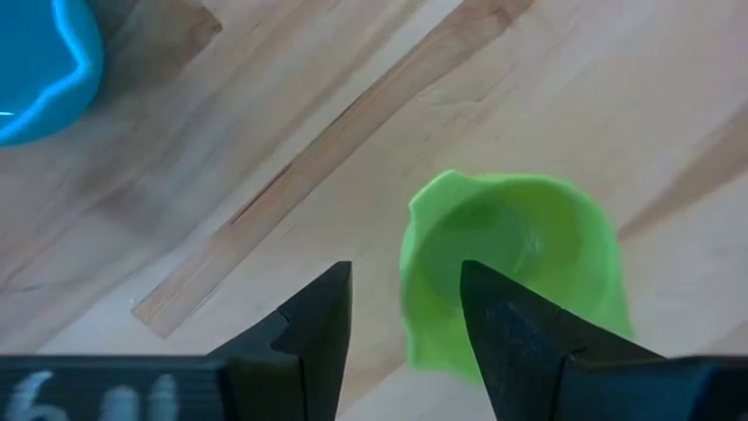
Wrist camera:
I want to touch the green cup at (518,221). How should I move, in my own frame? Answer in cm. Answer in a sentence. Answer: To bring the fingertips to the green cup at (518,221), the gripper must move 3.8 cm right, 0.9 cm up and 2.5 cm forward.
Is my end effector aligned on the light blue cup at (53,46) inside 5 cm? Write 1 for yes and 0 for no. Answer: 0
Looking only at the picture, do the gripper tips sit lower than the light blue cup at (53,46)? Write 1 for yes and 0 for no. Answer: 1.
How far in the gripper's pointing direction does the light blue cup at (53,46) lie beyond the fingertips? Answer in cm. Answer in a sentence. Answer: Depth-wise, along the approach, the light blue cup at (53,46) lies in front of the fingers by 2.6 cm.
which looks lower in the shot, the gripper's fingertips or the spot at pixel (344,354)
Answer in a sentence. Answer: In the shot, the spot at pixel (344,354) appears lower than the gripper's fingertips.
